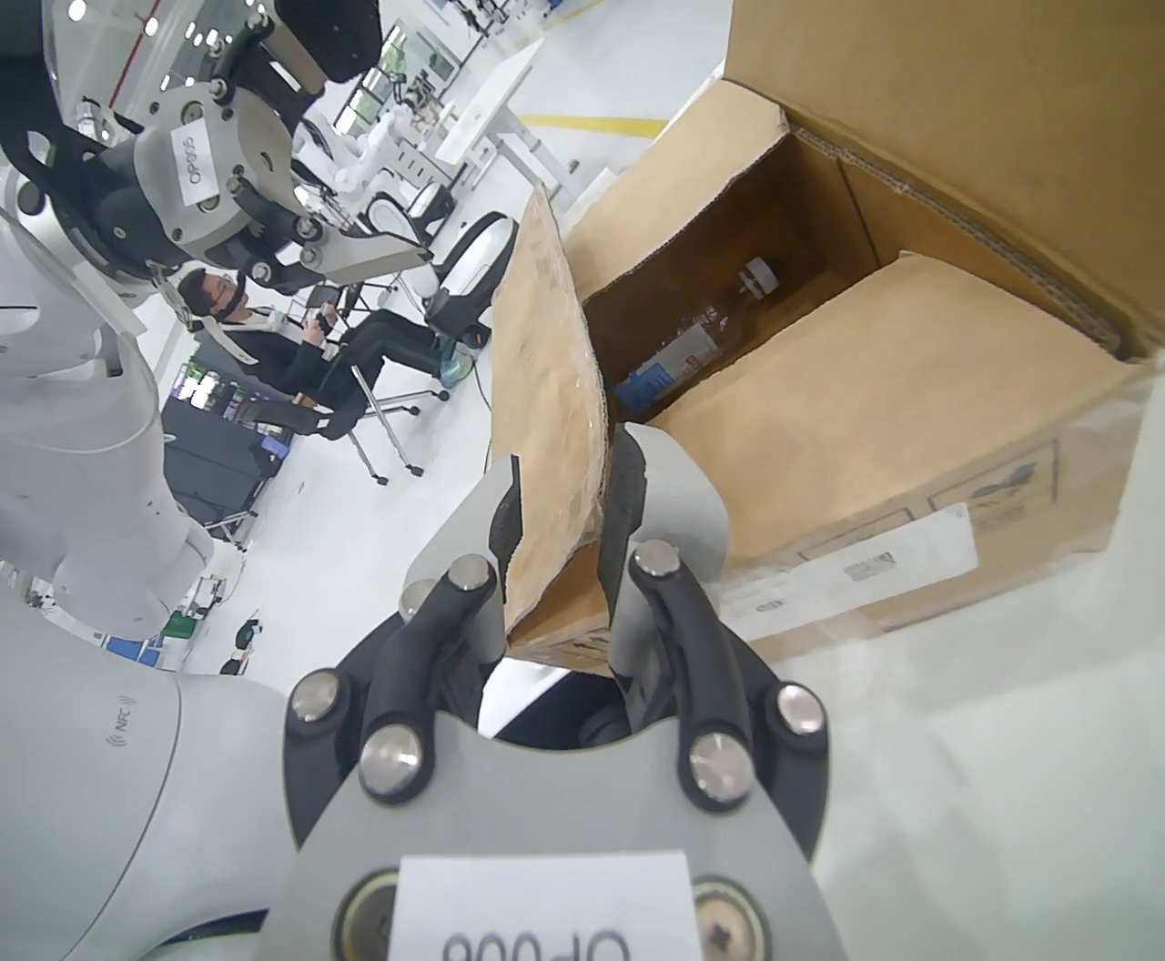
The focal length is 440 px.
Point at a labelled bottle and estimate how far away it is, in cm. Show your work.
Location: (717, 328)
Endpoints: (626, 407), (775, 276)
Size in pixels = √((775 − 626)² + (407 − 276)²) = 198 px
True size ≈ 15.8 cm
Distance = focal length × true size / size in pixels = 440 × 15.8 / 198 = 35.1 cm
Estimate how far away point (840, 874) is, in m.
0.194
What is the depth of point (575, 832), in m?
0.054
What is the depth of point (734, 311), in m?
0.359
